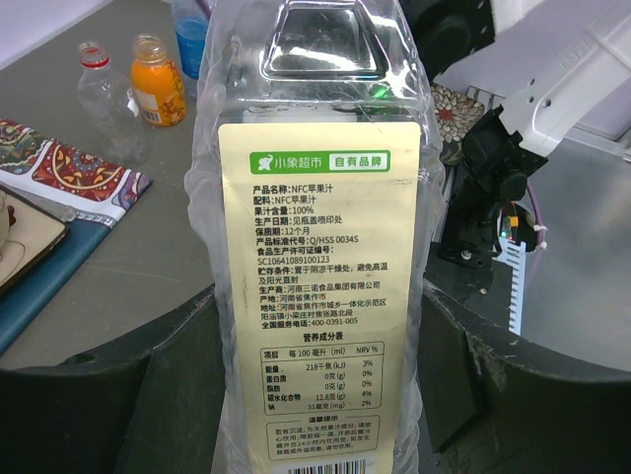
Depth of the point at (245, 90) from the viewer in cm? Format: JSON
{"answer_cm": 10}
Depth of the point at (425, 104) from the viewer in cm? Format: JSON
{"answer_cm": 10}
Depth of the point at (170, 83) from the viewer in cm? Format: JSON
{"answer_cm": 52}
Depth of the point at (260, 317) from the viewer in cm? Format: JSON
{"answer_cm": 11}
